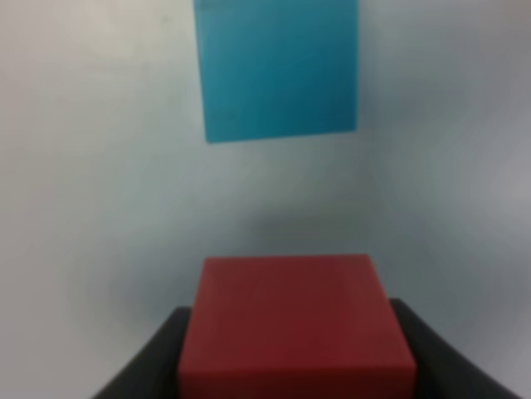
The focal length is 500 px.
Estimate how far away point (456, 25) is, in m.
0.168
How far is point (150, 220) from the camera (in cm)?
17.9
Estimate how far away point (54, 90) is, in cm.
16.3
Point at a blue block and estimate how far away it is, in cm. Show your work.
Position in the image: (279, 64)
Edge pixels: (201, 71), (356, 71)
Size in pixels = 356 - 201 = 155 px
Real size ~ 4.0 cm
Distance from the camera = focal length * real size / size in pixels = 500 * 4.0 / 155 = 12.9 cm
